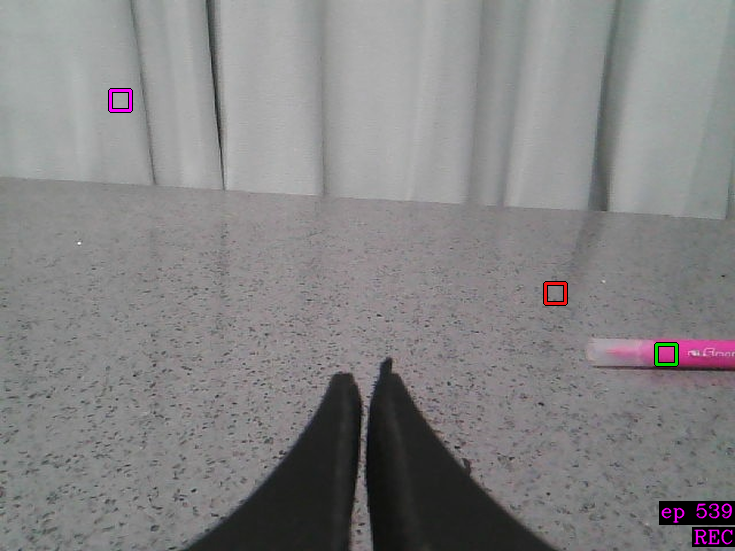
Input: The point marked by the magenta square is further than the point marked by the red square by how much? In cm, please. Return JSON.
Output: {"estimate_cm": 17.0}
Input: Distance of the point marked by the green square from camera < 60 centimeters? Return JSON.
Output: {"estimate": true}
